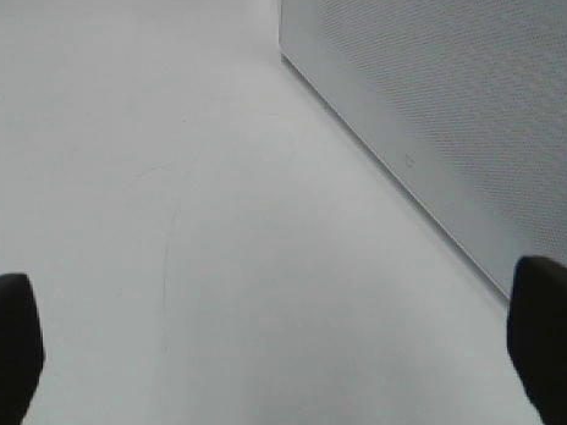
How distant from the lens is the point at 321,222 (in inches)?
16.56

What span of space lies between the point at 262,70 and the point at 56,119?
176mm

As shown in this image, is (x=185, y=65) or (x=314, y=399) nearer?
(x=314, y=399)

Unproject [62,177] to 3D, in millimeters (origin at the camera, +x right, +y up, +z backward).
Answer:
(-161, 26, -439)

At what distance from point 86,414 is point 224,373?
76mm

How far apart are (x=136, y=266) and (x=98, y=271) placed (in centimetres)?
2.4

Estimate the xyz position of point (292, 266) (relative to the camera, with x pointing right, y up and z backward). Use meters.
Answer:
(0.006, -0.035, -0.397)

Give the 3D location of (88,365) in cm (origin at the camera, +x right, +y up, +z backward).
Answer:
(-11.1, -8.7, -35.1)

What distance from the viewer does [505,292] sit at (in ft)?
1.26

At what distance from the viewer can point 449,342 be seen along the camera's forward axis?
0.37 meters

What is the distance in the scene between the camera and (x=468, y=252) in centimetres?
40.5

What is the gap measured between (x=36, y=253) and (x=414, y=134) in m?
0.26

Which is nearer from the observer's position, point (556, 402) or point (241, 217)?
point (556, 402)

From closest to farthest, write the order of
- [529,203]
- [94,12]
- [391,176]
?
[529,203], [391,176], [94,12]

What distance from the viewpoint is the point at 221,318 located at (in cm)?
37.3

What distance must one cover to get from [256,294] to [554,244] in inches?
6.87

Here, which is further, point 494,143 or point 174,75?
point 174,75

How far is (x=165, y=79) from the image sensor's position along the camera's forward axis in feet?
1.68

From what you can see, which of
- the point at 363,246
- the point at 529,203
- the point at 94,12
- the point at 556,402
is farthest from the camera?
the point at 94,12

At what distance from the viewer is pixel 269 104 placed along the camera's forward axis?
49.6cm

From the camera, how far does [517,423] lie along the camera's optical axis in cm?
34.1

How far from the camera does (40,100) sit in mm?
491
